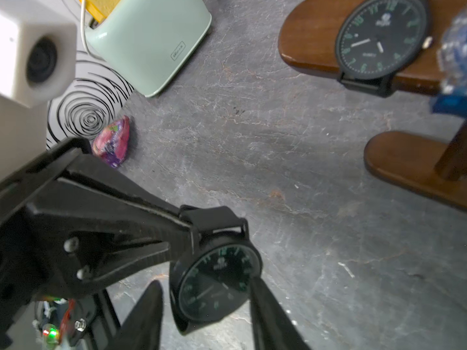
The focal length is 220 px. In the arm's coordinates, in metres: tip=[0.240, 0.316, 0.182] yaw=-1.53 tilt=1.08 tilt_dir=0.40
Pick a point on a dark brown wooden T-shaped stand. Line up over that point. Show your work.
Dark brown wooden T-shaped stand: pixel (453, 172)
Going straight down, the gripper lands at: (300, 294)
Gap right in the picture ~ 0.138 m
Gap up in the picture ~ 0.079 m
Picture right, in the arm's axes = (cos(yaw), sin(yaw)) = (cos(-1.53), sin(-1.53)) = (0.041, -0.999)
Picture up, in the arm's axes = (-sin(yaw), cos(yaw)) = (0.999, 0.041)
Move = gap right * picture right + gap up * picture up = 0.138 * (0.041, -0.999) + 0.079 * (0.999, 0.041) = (0.085, -0.135) m
New position = tip + move = (0.240, 0.316) + (0.085, -0.135) = (0.325, 0.181) m
Length of the move = sqrt(0.085**2 + (-0.135)**2) = 0.160 m
Lined up already (within 0.02 m)? 0.160 >= 0.02, so no
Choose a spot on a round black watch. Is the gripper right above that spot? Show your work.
Round black watch: pixel (381, 40)
Going straight down, the gripper lands at: (300, 294)
Gap right in the picture ~ 0.096 m
Gap up in the picture ~ 0.107 m
Picture right, in the arm's axes = (cos(yaw), sin(yaw)) = (cos(-1.53), sin(-1.53)) = (0.041, -0.999)
Picture up, in the arm's axes = (-sin(yaw), cos(yaw)) = (0.999, 0.041)
Move = gap right * picture right + gap up * picture up = 0.096 * (0.041, -0.999) + 0.107 * (0.999, 0.041) = (0.111, -0.092) m
New position = tip + move = (0.240, 0.316) + (0.111, -0.092) = (0.351, 0.224) m
Length of the move = sqrt(0.111**2 + (-0.092)**2) = 0.144 m
Lined up (within 0.02 m)? 0.144 >= 0.02, so no
